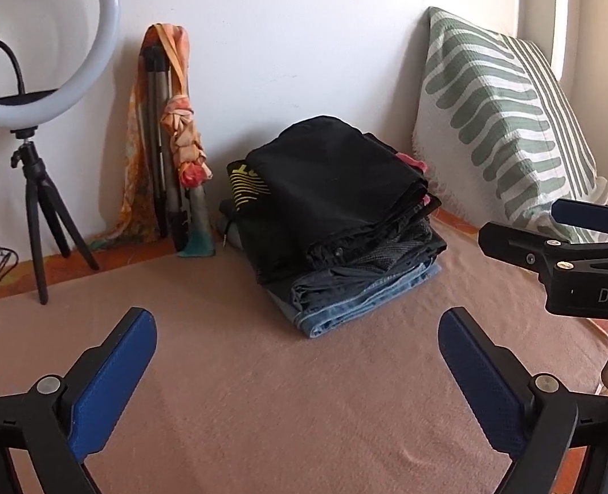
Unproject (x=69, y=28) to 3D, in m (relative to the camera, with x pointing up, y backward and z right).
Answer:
(0.287, -0.331, -0.324)

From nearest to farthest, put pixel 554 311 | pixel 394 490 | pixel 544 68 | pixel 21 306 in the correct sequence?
pixel 554 311 < pixel 394 490 < pixel 21 306 < pixel 544 68

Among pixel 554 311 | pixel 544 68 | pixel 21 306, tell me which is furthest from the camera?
pixel 544 68

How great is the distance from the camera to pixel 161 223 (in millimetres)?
532

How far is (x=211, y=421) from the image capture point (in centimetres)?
29.4

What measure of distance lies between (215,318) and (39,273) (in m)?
0.253

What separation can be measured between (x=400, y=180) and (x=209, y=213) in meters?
0.343

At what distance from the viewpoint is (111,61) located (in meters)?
0.391

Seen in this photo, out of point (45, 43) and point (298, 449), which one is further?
point (45, 43)

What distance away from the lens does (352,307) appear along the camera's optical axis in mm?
410

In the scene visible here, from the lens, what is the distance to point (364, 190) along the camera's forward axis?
1.299 feet

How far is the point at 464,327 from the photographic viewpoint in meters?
0.101

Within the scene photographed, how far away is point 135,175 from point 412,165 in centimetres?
38.6

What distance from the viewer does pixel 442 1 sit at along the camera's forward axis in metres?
0.629

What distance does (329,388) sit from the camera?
1.105 ft

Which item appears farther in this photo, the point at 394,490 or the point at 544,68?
the point at 544,68

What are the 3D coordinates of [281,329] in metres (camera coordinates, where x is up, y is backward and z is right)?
(-0.096, -0.404, -0.026)

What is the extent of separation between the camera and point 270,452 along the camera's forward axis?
0.273m

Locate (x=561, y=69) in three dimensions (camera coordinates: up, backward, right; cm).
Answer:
(57.7, -85.3, 90.2)

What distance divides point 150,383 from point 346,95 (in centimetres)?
59.0

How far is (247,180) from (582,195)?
0.861 meters

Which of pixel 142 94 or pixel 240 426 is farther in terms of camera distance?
pixel 142 94

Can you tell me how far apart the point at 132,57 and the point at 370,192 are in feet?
1.249
